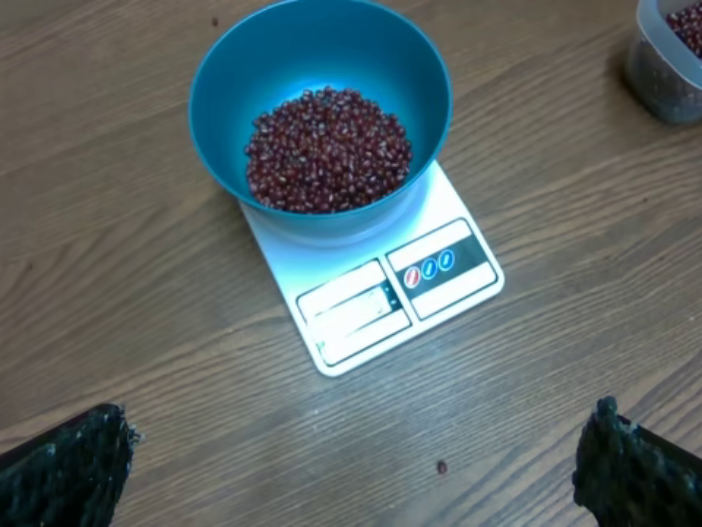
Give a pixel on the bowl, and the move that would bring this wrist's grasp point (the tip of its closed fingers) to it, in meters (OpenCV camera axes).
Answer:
(230, 88), offset (-0.087, -0.159, 0.245)

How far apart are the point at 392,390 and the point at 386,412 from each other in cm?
1.6

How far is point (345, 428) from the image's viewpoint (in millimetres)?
334

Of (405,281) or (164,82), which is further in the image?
(164,82)

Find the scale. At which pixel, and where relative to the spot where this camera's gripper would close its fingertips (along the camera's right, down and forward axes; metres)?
[397, 286], offset (0.033, -0.017, 0.252)

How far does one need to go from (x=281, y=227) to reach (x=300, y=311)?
0.205 feet

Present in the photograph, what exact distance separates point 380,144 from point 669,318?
0.828 ft

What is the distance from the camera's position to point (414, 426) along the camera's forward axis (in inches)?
13.08

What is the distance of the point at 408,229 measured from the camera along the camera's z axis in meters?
0.357

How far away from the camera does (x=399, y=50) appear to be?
1.106 ft

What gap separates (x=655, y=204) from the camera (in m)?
0.380

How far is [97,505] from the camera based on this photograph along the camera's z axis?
0.087 m

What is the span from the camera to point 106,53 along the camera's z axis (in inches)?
17.91

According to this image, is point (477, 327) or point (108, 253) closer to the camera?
point (477, 327)

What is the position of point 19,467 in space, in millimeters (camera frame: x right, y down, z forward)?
(-48, 29, 69)

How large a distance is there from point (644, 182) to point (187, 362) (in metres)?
0.392

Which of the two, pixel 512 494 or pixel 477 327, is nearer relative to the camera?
pixel 512 494

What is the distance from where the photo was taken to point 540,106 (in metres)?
0.415

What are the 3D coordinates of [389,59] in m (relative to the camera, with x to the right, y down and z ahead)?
(0.029, -0.150, 0.348)
